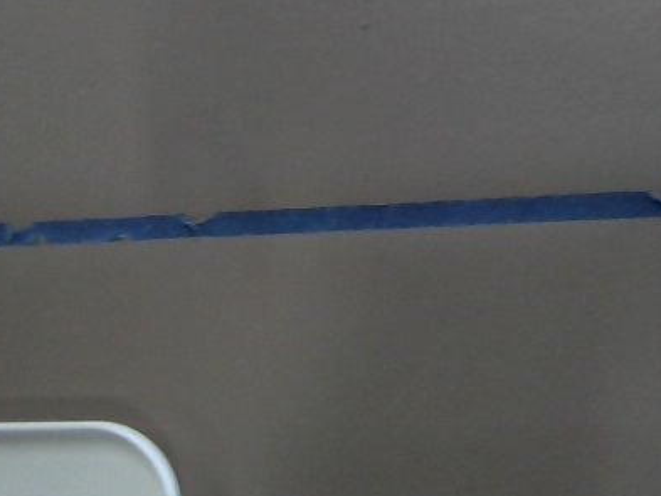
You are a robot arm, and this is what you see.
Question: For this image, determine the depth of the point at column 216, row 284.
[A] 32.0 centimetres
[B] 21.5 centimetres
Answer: [A] 32.0 centimetres

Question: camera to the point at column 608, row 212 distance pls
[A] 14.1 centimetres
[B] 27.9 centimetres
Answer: [B] 27.9 centimetres

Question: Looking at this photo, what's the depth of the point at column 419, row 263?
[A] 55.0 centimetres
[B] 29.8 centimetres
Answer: [B] 29.8 centimetres

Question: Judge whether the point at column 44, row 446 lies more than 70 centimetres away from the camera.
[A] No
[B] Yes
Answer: [A] No

